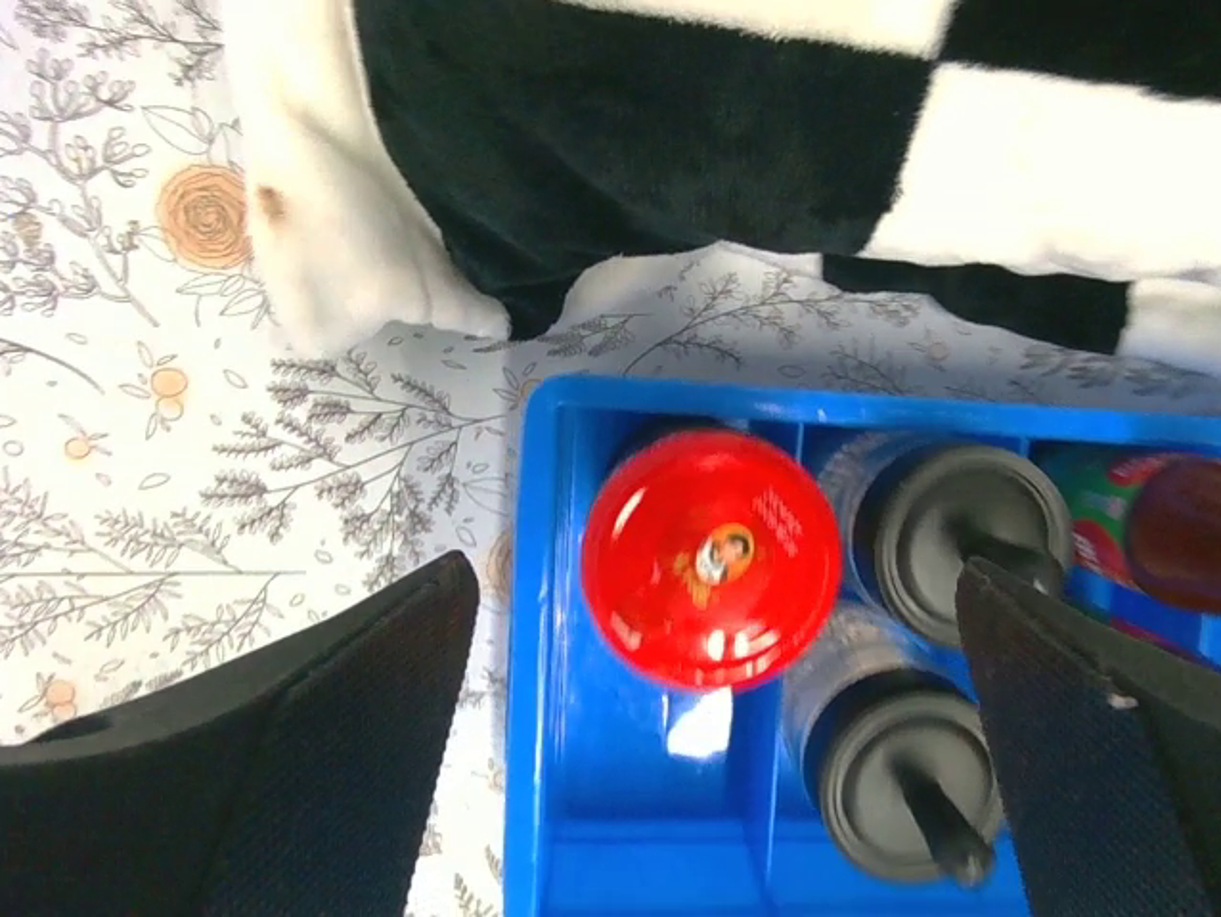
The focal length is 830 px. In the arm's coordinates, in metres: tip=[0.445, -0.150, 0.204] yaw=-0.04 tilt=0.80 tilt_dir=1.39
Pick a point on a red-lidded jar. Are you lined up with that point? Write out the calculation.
Red-lidded jar: pixel (712, 533)
Where the gripper would land, going straight down: (689, 524)
Offset right in the image: about 0.006 m
Offset up in the image: about -0.002 m
Image right, in the arm's axes = (cos(yaw), sin(yaw)) = (cos(-0.04), sin(-0.04)) = (0.999, -0.040)
Image up, in the arm's axes = (-sin(yaw), cos(yaw)) = (0.040, 0.999)
Move = offset right * image right + offset up * image up = 0.006 * (0.999, -0.040) + (-0.002) * (0.040, 0.999) = (0.006, -0.002) m
Goal = tip + move = (0.445, -0.150) + (0.006, -0.002) = (0.451, -0.152) m
Length of the move = sqrt(0.006^2 + (-0.002)^2) = 0.006 m
Lined up (within 0.02 m)? 0.006 < 0.02, so yes
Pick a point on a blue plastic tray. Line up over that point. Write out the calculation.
Blue plastic tray: pixel (663, 816)
Where the gripper would land, going straight down: (689, 524)
Offset right in the image: about 0.003 m
Offset up in the image: about -0.148 m
Image right, in the arm's axes = (cos(yaw), sin(yaw)) = (cos(-0.04), sin(-0.04)) = (0.999, -0.040)
Image up, in the arm's axes = (-sin(yaw), cos(yaw)) = (0.040, 0.999)
Move = offset right * image right + offset up * image up = 0.003 * (0.999, -0.040) + (-0.148) * (0.040, 0.999) = (-0.003, -0.148) m
Goal = tip + move = (0.445, -0.150) + (-0.003, -0.148) = (0.442, -0.298) m
Length of the move = sqrt((-0.003)^2 + (-0.148)^2) = 0.148 m
Lined up before the move (within 0.02 m)? 0.148 >= 0.02, so no
